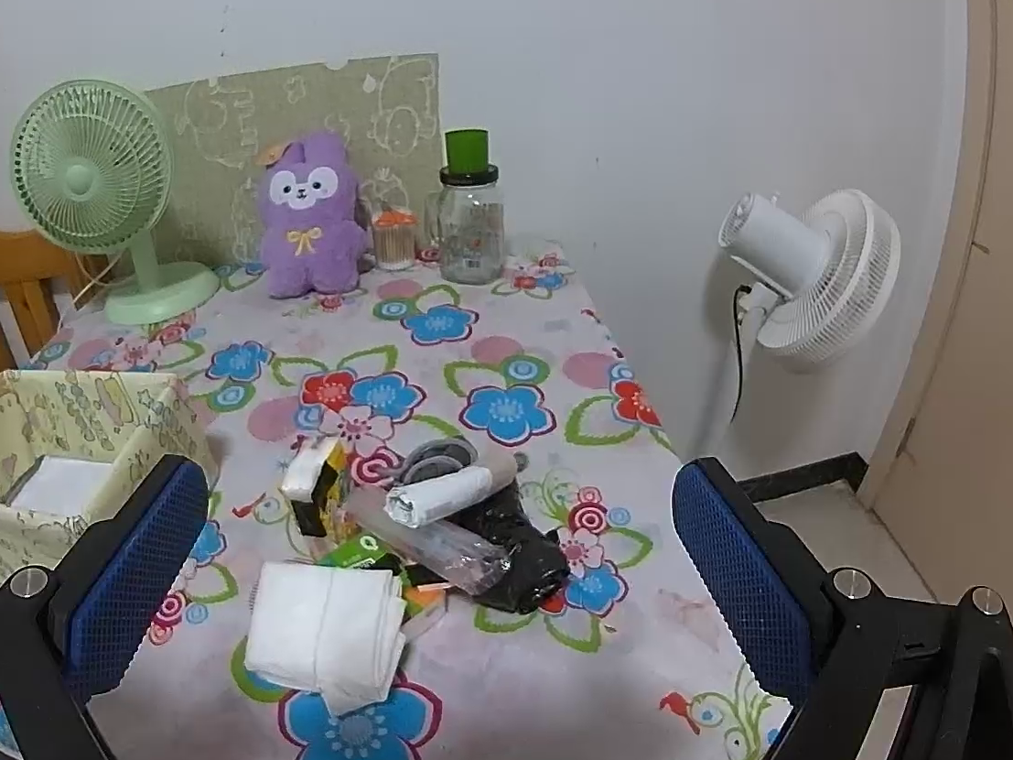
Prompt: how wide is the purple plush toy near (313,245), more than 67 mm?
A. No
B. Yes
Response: B

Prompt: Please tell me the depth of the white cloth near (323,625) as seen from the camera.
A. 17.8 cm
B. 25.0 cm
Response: B

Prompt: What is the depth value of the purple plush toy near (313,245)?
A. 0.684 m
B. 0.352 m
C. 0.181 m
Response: A

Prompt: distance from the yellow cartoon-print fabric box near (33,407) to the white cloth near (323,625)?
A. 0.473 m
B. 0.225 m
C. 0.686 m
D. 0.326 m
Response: D

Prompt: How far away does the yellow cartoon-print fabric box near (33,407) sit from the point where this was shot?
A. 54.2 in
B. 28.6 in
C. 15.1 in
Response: C

